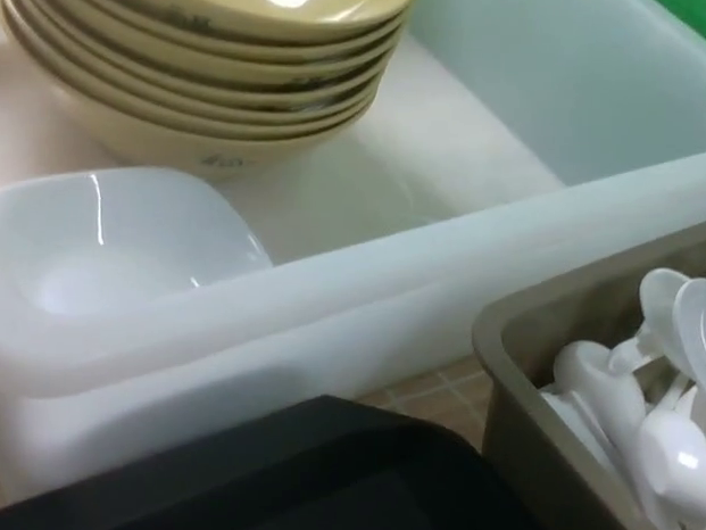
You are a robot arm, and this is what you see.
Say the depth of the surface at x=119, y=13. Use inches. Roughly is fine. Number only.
20
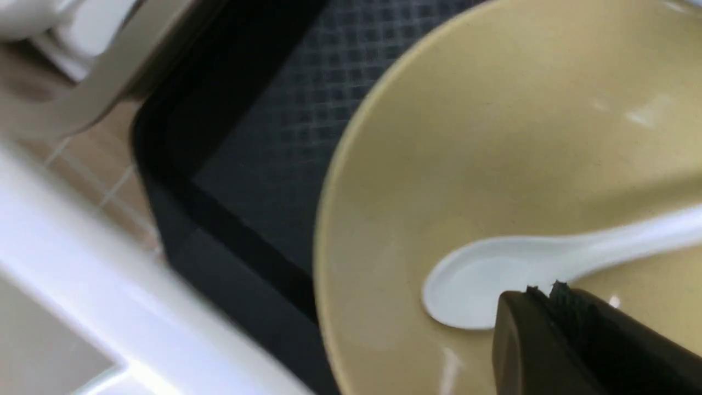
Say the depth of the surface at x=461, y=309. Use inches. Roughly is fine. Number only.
10
